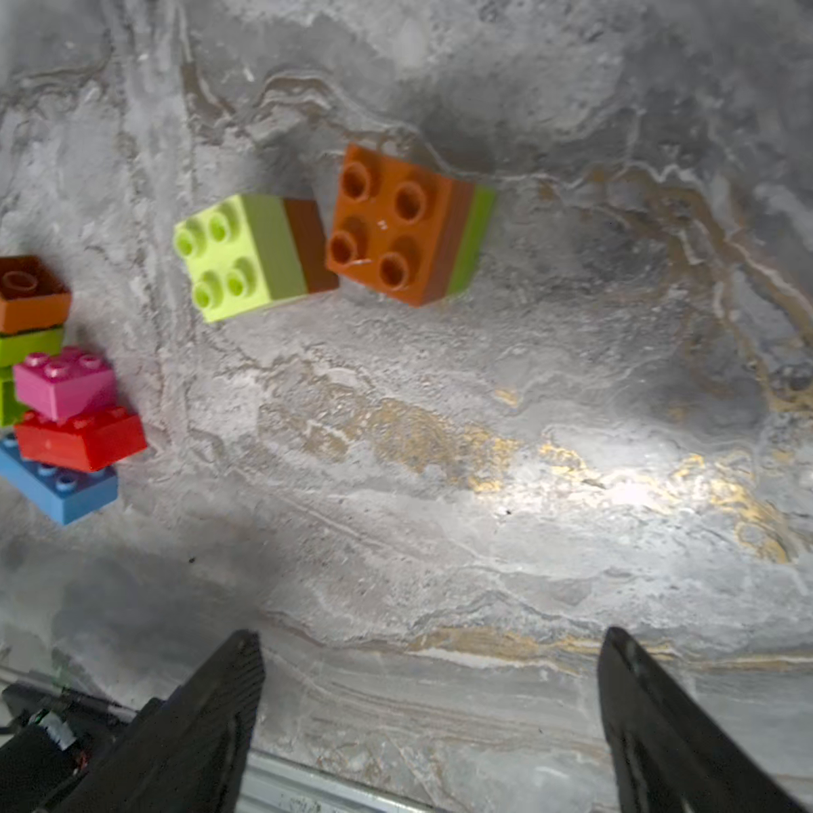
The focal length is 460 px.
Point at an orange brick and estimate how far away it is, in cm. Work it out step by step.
Position in the image: (15, 292)
Endpoints: (16, 257), (19, 332)
Apparent size = √((19 − 16)² + (332 − 257)²) = 75 px
Physical size ≈ 4.1 cm
Depth = focal length × physical size ÷ apparent size = 460 × 4.1 ÷ 75 = 25.1 cm
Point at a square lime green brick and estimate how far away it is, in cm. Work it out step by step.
Position in the image: (232, 244)
Endpoints: (188, 269), (293, 238)
Apparent size = √((293 − 188)² + (269 − 238)²) = 109 px
Physical size ≈ 3.6 cm
Depth = focal length × physical size ÷ apparent size = 460 × 3.6 ÷ 109 = 15.2 cm
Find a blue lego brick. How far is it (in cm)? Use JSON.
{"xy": [66, 492], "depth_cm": 25.5}
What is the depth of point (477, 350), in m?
0.160
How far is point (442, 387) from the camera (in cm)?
17.0
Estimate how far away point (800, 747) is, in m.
0.152
